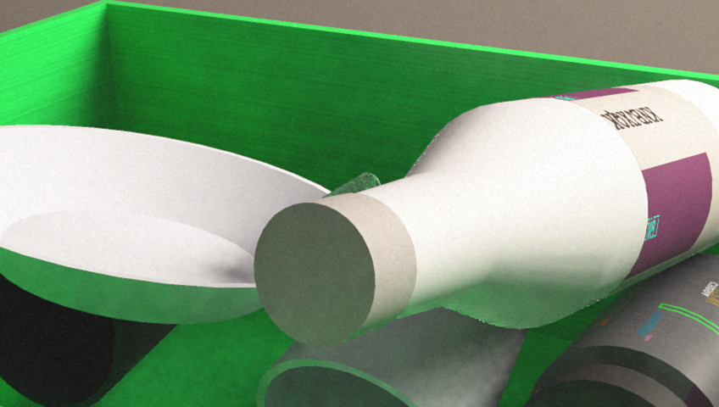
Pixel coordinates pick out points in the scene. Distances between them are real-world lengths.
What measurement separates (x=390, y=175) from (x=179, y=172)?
0.105m

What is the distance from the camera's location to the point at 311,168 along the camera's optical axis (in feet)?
1.940

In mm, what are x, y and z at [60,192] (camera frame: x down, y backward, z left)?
(-4, -479, 106)

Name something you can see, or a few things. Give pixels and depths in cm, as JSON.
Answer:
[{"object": "plate", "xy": [136, 222], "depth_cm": 47.7}]

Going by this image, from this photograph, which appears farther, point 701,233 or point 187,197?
point 187,197

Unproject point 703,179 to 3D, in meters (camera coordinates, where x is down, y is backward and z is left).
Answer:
(-0.007, -0.400, -0.102)

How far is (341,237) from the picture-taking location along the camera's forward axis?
0.896ft

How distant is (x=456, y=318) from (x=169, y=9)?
0.825 ft

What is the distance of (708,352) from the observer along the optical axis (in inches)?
16.14

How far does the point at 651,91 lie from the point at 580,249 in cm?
10.4

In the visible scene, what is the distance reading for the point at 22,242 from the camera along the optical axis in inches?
17.16

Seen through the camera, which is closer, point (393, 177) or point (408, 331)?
point (408, 331)

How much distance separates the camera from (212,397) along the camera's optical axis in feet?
1.699

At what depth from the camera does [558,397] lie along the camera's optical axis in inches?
15.66

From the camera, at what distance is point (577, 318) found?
1.788 ft

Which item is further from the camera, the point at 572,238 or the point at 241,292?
the point at 241,292

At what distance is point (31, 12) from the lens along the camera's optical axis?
3.744m

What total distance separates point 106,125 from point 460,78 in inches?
7.44
